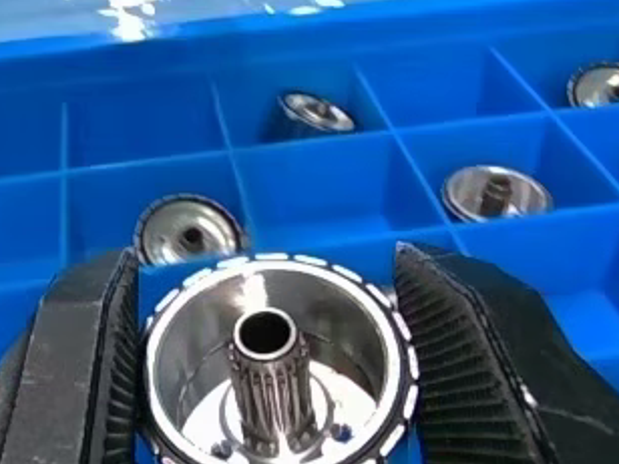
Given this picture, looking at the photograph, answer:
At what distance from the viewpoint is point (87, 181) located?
0.226 m

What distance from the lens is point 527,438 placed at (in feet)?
0.229

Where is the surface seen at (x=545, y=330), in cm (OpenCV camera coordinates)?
(2.2, 0.9, 8.1)

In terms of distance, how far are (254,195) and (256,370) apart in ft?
0.522

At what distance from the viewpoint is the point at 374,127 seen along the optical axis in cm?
26.7

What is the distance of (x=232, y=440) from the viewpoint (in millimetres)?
95

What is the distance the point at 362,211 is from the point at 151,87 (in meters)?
0.081

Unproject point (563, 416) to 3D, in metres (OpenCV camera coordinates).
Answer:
(0.021, 0.015, 0.071)

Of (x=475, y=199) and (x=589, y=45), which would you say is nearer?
(x=475, y=199)

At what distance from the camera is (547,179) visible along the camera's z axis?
0.868 feet

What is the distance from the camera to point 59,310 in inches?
3.08

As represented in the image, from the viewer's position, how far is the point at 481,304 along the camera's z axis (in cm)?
8.4

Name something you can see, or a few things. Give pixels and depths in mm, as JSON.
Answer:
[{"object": "shiny grey metal roller", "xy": [276, 406], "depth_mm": 90}]

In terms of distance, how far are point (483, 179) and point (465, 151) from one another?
1.4 cm

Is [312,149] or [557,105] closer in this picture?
[312,149]

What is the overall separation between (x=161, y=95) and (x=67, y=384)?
0.207 meters

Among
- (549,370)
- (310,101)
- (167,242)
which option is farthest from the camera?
(310,101)

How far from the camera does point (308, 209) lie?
25.3cm
